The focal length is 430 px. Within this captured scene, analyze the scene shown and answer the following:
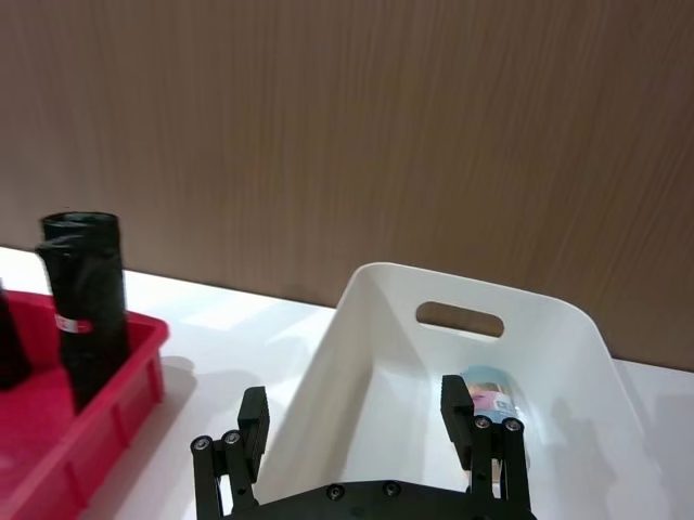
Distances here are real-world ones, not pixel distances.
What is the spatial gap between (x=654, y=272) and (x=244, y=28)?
0.452m

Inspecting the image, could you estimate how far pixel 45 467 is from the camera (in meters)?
0.234

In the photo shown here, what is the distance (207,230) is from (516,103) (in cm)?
34.4

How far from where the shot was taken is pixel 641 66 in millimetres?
336

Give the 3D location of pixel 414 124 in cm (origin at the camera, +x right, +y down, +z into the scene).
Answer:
(6.4, -12.5, 39.1)

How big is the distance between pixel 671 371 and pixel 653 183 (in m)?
0.224

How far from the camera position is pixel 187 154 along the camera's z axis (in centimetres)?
44.6

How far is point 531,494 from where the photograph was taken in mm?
325

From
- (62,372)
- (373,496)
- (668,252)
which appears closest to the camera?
(373,496)

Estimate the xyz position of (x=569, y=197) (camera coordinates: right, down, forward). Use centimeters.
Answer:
(21.0, -5.9, 39.7)

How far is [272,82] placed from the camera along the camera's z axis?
15.55 inches

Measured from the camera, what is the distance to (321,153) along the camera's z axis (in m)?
0.420

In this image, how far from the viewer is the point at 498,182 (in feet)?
1.322

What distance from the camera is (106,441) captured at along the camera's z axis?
292 mm

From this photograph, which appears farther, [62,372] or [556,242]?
[556,242]

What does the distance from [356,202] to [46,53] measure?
340mm

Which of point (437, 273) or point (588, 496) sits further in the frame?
point (437, 273)

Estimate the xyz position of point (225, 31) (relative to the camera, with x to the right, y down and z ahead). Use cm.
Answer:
(-10.8, -20.6, 38.1)

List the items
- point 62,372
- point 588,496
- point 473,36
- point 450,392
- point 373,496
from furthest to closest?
point 62,372 → point 473,36 → point 588,496 → point 450,392 → point 373,496

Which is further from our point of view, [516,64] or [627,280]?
[627,280]

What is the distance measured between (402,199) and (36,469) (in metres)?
0.348

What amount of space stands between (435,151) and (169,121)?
0.877 ft

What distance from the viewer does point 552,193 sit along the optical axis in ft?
1.308
